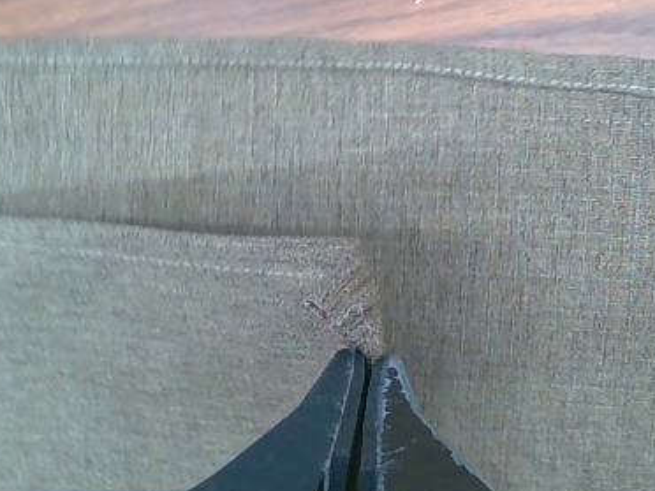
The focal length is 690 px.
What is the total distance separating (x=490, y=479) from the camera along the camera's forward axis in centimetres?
20.9

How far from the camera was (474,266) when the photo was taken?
209mm

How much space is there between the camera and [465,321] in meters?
0.209

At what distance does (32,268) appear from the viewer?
0.237 meters

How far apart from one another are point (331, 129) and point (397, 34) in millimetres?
36

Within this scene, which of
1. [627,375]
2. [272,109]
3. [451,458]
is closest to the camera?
[451,458]

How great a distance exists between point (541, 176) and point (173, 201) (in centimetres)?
11.7

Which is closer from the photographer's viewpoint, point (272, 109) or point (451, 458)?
point (451, 458)

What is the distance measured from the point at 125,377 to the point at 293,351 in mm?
57

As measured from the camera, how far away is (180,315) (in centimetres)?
22.4

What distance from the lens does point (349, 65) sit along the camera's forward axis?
21.5cm

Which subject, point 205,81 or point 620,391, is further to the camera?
point 205,81

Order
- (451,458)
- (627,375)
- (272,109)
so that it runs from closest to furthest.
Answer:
(451,458)
(627,375)
(272,109)

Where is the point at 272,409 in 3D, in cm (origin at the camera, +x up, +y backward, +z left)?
(-5.1, -21.6, 1.7)

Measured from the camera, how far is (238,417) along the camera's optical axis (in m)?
0.220

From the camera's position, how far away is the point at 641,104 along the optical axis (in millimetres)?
197

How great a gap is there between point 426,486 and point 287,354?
13.9 centimetres

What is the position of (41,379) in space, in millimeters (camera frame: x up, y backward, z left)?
(-44, -237, 94)

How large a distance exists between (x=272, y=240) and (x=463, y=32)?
3.45 inches

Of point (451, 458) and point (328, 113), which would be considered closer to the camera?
point (451, 458)

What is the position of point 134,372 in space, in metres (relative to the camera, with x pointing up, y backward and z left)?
(-0.041, -0.228, 0.061)

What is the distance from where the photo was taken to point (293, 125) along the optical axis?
0.721ft
